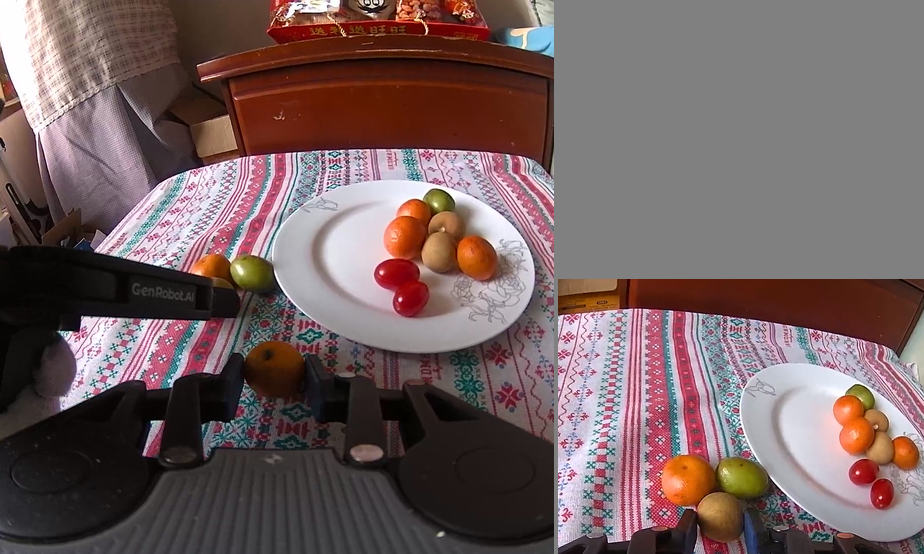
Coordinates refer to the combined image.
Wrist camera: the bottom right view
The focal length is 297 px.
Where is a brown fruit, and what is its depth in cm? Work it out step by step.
Location: (720, 515)
Endpoints: (717, 541), (721, 492)
Size in the image = √((721 − 717)² + (541 − 492)²) = 49 px
Actual size ≈ 2.9 cm
Distance from the camera = focal length × actual size / size in the image = 297 × 2.9 / 49 = 17.6 cm
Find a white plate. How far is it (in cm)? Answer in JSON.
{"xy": [773, 424], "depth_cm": 23.6}
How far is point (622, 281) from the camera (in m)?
0.31
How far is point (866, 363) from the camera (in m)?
0.39
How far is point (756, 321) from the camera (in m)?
0.35
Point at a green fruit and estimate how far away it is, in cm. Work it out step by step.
Location: (742, 477)
Endpoints: (717, 465), (767, 490)
Size in the image = √((767 − 717)² + (490 − 465)²) = 56 px
Actual size ≈ 3.5 cm
Distance from the camera = focal length × actual size / size in the image = 297 × 3.5 / 56 = 18.6 cm
